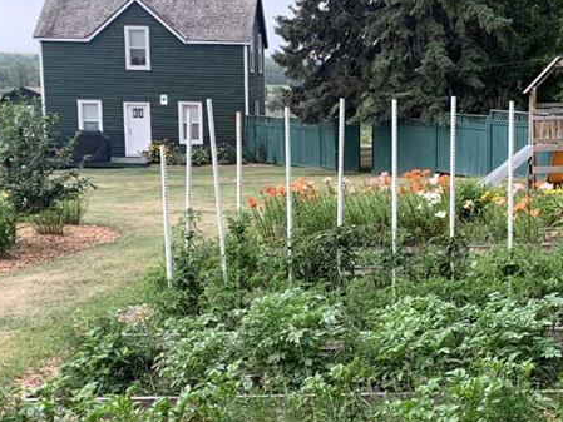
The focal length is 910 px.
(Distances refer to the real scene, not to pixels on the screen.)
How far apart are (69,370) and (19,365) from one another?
132cm

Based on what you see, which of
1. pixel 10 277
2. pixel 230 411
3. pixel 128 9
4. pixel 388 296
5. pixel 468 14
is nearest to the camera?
pixel 230 411

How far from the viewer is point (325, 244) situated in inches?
281

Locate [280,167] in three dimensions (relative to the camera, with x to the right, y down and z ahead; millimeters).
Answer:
(11, -1354, 29072)

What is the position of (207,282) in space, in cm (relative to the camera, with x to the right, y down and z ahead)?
(-55, 55, 716)

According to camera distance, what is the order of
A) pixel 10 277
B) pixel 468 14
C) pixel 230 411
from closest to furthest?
pixel 230 411 → pixel 10 277 → pixel 468 14

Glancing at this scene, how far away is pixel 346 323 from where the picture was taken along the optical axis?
18.1 feet

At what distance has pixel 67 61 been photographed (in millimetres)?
31476

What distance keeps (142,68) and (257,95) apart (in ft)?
14.5

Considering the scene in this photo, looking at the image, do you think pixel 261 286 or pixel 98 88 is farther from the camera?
pixel 98 88

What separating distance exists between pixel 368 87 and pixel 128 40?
9851mm

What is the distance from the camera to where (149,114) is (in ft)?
103

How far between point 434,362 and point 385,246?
371 centimetres

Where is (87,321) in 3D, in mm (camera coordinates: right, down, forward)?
(-1265, 738, 6272)

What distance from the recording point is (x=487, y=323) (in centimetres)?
494

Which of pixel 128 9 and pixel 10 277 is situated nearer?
pixel 10 277

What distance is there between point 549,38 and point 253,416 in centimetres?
2357

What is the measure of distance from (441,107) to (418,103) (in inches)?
24.4

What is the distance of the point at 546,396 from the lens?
13.3 feet

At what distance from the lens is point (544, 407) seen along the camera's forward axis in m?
3.77

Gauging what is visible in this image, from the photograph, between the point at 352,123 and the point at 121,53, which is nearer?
the point at 352,123

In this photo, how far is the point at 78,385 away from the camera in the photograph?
5.15m

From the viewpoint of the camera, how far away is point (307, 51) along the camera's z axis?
26368mm
